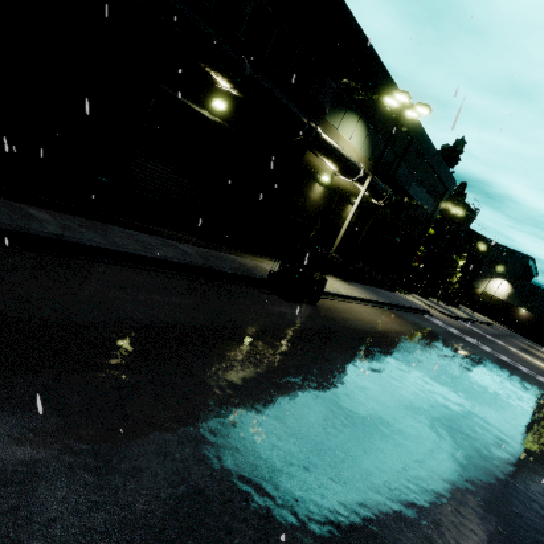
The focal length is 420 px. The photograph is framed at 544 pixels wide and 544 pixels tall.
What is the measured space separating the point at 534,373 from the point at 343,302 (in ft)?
63.6

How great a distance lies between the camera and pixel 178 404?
579cm

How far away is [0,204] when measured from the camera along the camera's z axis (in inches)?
400

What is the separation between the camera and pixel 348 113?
22.6 metres

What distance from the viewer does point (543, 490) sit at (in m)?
8.85

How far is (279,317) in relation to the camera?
1297cm

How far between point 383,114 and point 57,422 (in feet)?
80.2

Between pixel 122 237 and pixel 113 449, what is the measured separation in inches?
349

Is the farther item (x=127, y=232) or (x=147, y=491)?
(x=127, y=232)

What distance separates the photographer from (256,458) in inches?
211

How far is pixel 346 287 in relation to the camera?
25585 mm

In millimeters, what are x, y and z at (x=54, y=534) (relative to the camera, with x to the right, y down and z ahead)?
(-1741, 2107, 3189)

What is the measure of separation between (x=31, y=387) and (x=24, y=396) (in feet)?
0.68

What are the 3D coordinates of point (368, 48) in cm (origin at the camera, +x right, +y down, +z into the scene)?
(448, -1014, 2087)

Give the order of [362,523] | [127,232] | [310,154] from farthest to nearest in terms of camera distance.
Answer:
[310,154] > [127,232] > [362,523]

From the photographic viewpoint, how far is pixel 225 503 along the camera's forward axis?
4.32 metres

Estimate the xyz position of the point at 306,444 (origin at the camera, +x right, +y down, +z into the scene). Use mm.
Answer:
(538, 2679, 6278)

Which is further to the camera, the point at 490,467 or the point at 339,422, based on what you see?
the point at 490,467

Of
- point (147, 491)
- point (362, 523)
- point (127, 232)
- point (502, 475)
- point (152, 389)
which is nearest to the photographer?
point (147, 491)

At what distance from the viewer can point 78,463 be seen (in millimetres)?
3994

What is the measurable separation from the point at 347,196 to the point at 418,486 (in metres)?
21.1

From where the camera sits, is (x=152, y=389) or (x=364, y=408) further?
(x=364, y=408)

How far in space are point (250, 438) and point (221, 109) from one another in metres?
13.5
